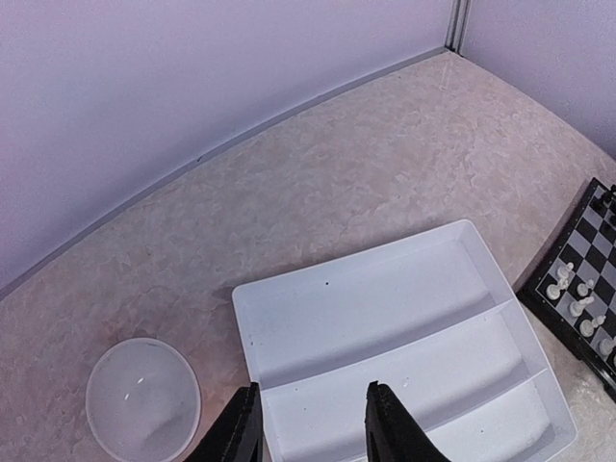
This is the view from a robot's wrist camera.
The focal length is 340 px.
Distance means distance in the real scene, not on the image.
(1) Calculate the distance from pixel (591, 304) to pixel (580, 336).
Solution: 4.6 centimetres
(2) Calculate the distance from pixel (461, 390) to pixel (164, 448).
Solution: 27.7 centimetres
(3) Calculate the distance from pixel (312, 441) to pixel (115, 196).
Solution: 42.2 centimetres
